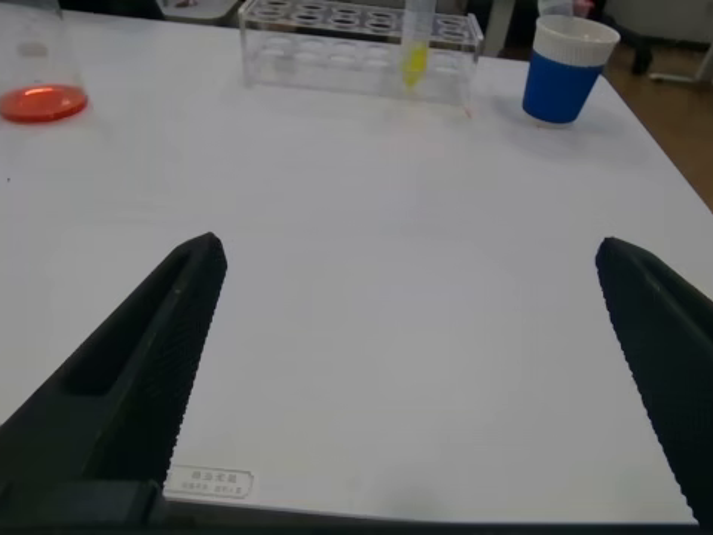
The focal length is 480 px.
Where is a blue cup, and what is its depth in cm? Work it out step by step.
Position in the image: (575, 42)
Opposite edges: (531, 65), (598, 77)
Size in pixels = sqrt((598 - 531)**2 + (77 - 65)**2) = 68 px
True size ~ 6.4 cm
Depth = focal length * true size / size in pixels = 480 * 6.4 / 68 = 45.2 cm
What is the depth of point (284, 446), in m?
0.23
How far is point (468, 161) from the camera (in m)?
0.44
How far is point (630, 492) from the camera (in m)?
0.23
